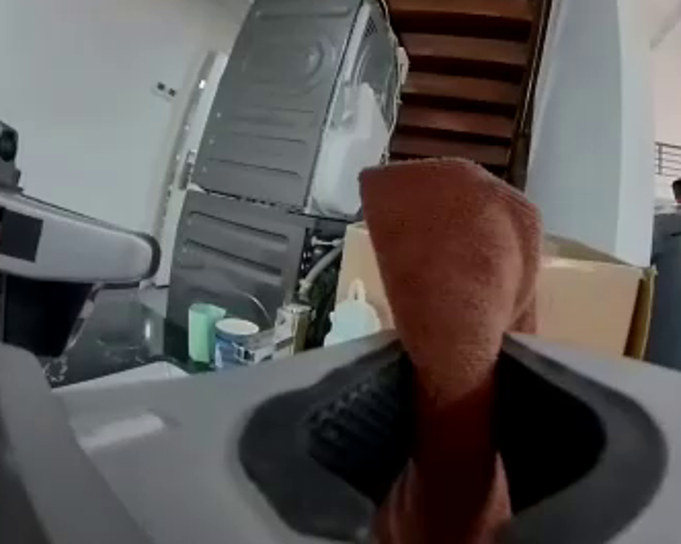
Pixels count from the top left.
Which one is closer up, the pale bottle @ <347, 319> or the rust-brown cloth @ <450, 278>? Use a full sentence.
Comparing the pale bottle @ <347, 319> and the rust-brown cloth @ <450, 278>, the smaller distance from the camera belongs to the rust-brown cloth.
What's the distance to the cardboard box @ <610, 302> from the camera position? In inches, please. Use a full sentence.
From the lens, the cardboard box @ <610, 302> is about 14.9 inches away.
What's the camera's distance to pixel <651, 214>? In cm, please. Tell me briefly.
The distance between the lens and pixel <651, 214> is 46.8 centimeters.
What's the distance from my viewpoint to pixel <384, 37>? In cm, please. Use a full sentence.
In this image, the depth of pixel <384, 37> is roughly 95.4 centimeters.
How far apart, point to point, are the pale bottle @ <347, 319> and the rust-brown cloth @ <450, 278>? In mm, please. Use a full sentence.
The distance of the pale bottle @ <347, 319> from the rust-brown cloth @ <450, 278> is about 415 millimeters.
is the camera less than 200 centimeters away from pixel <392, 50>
yes
